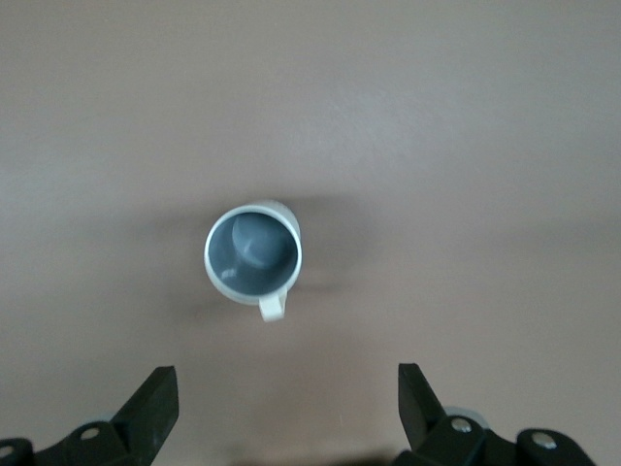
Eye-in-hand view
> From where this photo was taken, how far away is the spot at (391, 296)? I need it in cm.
That's 41.7 centimeters.
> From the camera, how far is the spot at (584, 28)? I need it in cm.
Somewhere near 36.4 centimeters.
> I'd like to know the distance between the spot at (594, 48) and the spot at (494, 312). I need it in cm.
They're about 28.6 centimeters apart.
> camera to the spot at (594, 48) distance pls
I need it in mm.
Maybe 367 millimeters.
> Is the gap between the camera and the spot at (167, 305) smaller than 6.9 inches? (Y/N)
N
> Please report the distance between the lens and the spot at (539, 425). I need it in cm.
I'd say 44.7 centimeters.
